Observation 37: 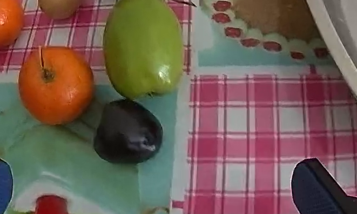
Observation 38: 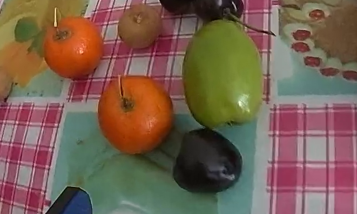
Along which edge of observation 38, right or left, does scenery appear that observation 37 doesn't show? left
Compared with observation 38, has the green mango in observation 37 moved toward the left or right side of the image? left
